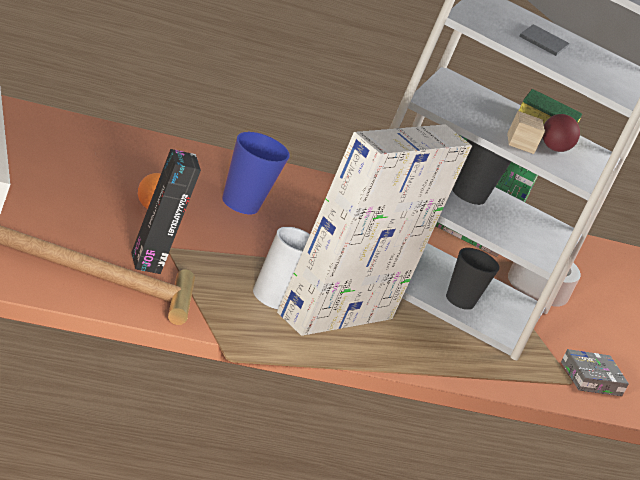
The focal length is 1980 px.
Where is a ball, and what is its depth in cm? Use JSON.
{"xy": [561, 133], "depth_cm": 292.7}
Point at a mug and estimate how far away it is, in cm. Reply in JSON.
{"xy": [280, 265], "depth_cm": 284.4}
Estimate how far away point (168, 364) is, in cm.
435.5
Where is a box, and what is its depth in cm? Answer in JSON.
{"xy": [373, 227], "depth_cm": 279.1}
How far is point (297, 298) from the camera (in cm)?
283.4
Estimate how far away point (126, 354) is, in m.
4.328
